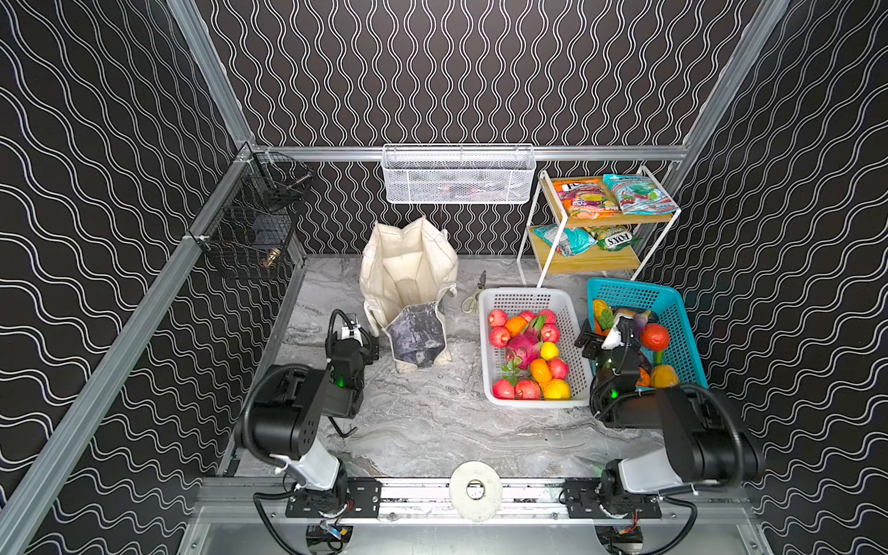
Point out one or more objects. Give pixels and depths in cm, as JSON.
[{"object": "green candy bag", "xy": [611, 238], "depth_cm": 101.9}, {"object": "white wooden two-tier shelf", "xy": [602, 221], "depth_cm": 83.8}, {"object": "green pink snack bag", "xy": [636, 195], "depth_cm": 86.2}, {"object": "teal white snack bag", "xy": [573, 240], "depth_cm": 101.0}, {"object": "orange snack bag", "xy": [582, 199], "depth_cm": 84.1}]
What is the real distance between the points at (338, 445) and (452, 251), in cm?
56.3
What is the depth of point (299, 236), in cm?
120.3
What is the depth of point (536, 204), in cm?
102.8
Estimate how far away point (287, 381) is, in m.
0.55
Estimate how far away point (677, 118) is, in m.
0.89
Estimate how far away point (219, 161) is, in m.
0.84
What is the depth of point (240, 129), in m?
0.88
